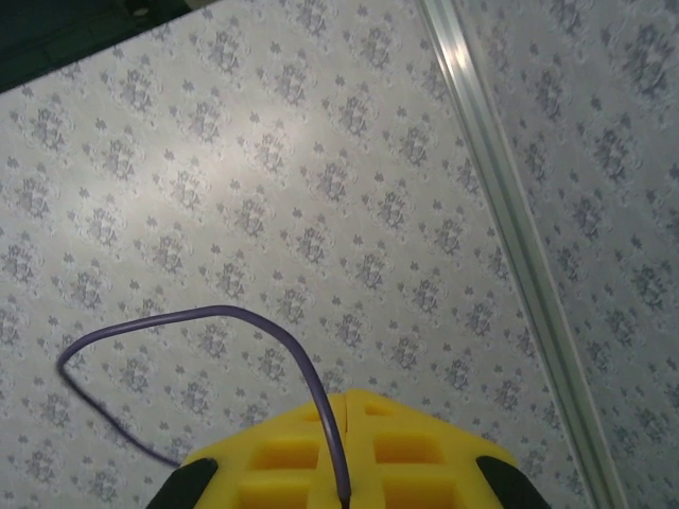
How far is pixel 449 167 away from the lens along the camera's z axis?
1.794 feet

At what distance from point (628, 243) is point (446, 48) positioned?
0.985ft

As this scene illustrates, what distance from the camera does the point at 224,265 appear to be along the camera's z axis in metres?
0.543

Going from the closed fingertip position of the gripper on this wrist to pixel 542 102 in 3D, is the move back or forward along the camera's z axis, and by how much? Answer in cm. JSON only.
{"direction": "forward", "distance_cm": 31.6}

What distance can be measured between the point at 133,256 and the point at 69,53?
3.415m

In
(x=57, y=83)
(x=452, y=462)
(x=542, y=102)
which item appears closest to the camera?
(x=452, y=462)

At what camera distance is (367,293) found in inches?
22.30

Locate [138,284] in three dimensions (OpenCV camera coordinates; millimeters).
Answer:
(-264, 39, 537)

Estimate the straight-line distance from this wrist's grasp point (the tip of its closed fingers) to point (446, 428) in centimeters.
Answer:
2.8

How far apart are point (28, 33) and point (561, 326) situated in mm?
3924

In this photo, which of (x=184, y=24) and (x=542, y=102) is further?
(x=184, y=24)

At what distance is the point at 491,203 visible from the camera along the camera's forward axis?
0.547 meters

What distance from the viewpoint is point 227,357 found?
0.563m

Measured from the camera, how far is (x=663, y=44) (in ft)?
0.881

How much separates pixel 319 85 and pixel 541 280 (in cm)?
38.4

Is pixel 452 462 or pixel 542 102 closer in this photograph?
pixel 452 462

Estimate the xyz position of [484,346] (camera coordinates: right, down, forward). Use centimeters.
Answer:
(20.6, 13.1, 59.5)

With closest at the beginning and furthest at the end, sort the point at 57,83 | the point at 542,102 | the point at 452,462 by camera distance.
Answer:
1. the point at 452,462
2. the point at 542,102
3. the point at 57,83

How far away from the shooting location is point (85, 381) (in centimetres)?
55.1

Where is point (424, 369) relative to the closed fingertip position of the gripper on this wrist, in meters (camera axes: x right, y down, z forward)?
(0.119, 0.129, 0.500)

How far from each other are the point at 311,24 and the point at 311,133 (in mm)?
128

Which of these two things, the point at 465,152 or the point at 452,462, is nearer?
the point at 452,462

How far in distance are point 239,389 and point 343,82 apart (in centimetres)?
43.2

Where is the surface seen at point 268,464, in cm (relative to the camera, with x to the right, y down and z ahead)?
(-1.3, 3.7, 7.2)

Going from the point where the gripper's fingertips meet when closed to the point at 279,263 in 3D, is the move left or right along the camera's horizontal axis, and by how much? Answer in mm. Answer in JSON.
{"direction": "left", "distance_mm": 82}

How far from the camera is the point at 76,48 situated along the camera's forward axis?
9.977ft

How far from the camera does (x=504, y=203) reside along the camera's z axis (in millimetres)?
534
